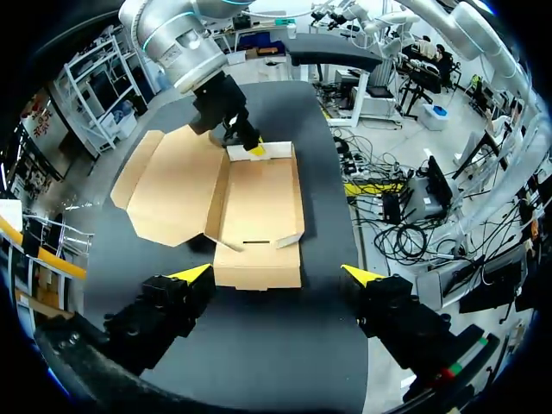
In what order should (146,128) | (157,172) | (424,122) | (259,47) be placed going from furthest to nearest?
(259,47) → (424,122) → (146,128) → (157,172)

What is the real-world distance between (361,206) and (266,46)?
4.02 m

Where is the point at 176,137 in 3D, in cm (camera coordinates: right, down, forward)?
(-20.6, -13.2, 31.3)

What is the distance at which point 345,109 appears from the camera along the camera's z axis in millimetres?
1618

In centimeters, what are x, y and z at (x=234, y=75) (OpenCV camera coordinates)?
(-74.7, -218.3, 251.7)

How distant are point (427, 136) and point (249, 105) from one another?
2165 mm

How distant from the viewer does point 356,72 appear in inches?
62.83

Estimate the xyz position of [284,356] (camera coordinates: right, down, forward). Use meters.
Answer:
(0.010, 0.228, 0.197)

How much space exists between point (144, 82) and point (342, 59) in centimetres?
366.8

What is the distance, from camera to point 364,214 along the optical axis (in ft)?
3.32

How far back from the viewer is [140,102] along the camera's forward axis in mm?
2181

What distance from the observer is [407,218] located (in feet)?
2.95

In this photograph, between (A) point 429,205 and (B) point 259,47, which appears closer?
(A) point 429,205

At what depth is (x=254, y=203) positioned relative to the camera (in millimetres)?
329

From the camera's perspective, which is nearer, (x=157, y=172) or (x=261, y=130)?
(x=157, y=172)

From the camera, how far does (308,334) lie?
0.21m

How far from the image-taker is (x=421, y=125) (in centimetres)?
161.0

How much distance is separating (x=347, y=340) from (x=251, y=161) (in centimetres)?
38.0

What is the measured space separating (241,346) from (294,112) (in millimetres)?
550

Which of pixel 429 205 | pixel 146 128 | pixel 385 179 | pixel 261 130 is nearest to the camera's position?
pixel 261 130

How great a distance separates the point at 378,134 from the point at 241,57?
10.315 feet

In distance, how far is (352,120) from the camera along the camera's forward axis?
1.50 meters

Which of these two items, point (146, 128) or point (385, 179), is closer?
point (146, 128)
